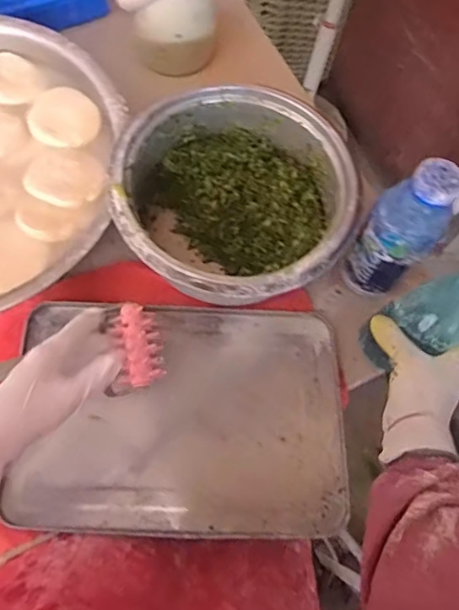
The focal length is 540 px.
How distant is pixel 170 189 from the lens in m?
0.659

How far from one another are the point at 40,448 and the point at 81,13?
1.973ft

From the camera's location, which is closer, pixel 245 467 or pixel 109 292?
pixel 245 467

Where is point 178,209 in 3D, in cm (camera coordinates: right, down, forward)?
(-6.4, -12.0, 66.5)

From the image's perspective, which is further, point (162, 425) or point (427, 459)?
point (162, 425)

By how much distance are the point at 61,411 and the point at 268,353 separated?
26.2 cm

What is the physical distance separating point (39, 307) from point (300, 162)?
347 millimetres

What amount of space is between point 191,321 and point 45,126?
279 mm

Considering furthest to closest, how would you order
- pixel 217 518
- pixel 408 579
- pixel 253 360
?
1. pixel 253 360
2. pixel 217 518
3. pixel 408 579

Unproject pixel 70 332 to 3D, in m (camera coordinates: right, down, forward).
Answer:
(-0.138, 0.023, 0.469)

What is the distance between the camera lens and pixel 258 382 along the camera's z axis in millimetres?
603

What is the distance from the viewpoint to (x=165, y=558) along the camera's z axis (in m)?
0.596

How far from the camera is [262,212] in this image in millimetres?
640

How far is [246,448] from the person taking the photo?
577mm

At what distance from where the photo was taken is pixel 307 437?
1.893ft

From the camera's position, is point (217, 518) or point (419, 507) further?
point (217, 518)

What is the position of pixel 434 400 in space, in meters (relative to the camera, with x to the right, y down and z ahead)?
(0.176, 0.081, 0.477)

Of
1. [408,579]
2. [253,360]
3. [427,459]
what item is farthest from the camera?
[253,360]

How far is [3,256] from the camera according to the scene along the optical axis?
0.549 metres

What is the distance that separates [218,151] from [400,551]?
0.454 metres

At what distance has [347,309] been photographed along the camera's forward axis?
0.637 metres

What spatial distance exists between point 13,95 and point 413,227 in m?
0.475

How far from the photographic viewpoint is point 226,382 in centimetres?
60.3
